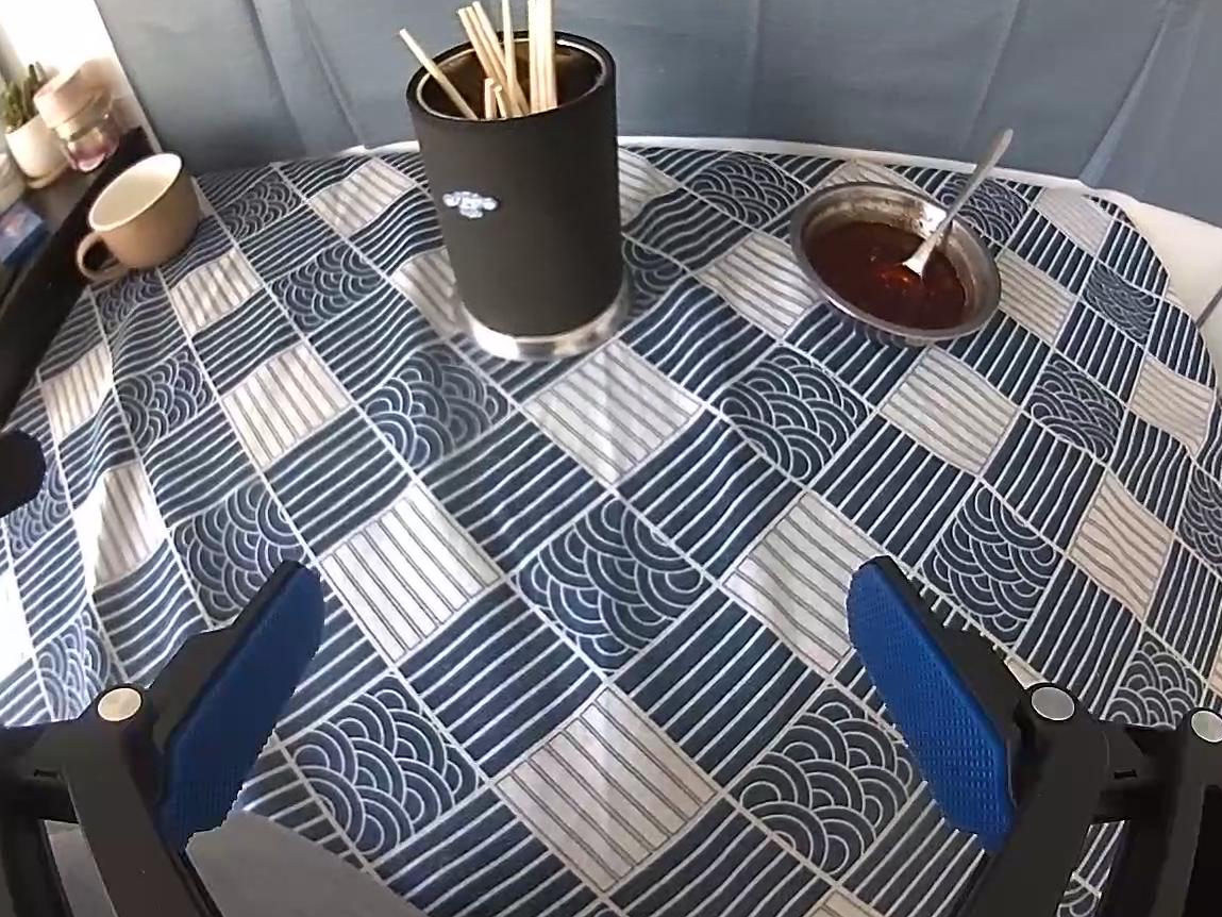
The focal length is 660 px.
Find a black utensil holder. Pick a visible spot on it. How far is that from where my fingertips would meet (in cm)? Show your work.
Where the fingertips would meet: pixel (583, 565), depth ≈ 12.9 cm
Black utensil holder: pixel (513, 197), depth ≈ 31.2 cm
Ahead = object depth − fingertip depth = 31.2 − 12.9 = 18.3 cm
Right of the fingertips ≈ -3.3 cm
Down from the fingertips ≈ -12.8 cm
Distance = √(ahead² + right² + down²) = √(18.3² + (-3.3)² + (-12.8)²) = 22.6 cm
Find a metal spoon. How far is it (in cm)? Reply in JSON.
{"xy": [957, 207], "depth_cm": 39.9}
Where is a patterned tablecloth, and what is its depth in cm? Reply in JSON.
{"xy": [633, 548], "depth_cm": 32.5}
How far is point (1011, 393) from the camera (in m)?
0.361
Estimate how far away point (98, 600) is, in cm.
30.9
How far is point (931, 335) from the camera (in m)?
0.339
